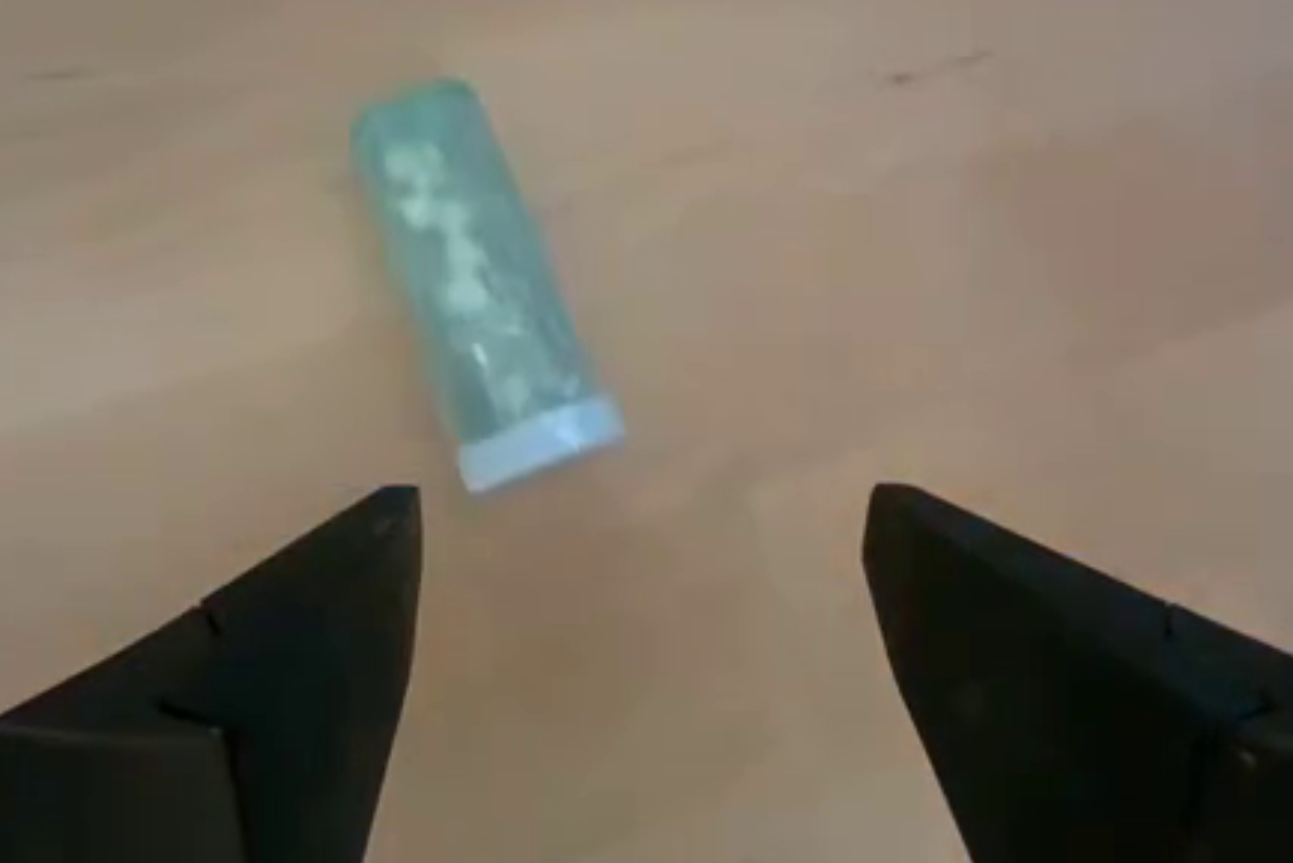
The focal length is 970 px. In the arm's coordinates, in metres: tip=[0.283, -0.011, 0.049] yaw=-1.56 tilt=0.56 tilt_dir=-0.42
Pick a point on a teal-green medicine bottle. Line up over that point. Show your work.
Teal-green medicine bottle: at (530, 413)
Spot straight below the gripper: (525, 528)
Error right in the picture ~ -0.003 m
Error up in the picture ~ 0.018 m
Picture right, in the arm's axes = (cos(yaw), sin(yaw)) = (cos(-1.56), sin(-1.56)) = (0.011, -1.000)
Picture up, in the arm's axes = (-sin(yaw), cos(yaw)) = (1.000, 0.011)
Move = error right * picture right + error up * picture up = -0.003 * (0.011, -1.000) + 0.018 * (1.000, 0.011) = (0.018, 0.003) m
Goal = tip + move = (0.283, -0.011) + (0.018, 0.003) = (0.301, -0.008) m
Distance to move = sqrt(0.018**2 + 0.003**2) = 0.018 m
Already lined up (within 0.02 m)? 0.018 < 0.02, so yes
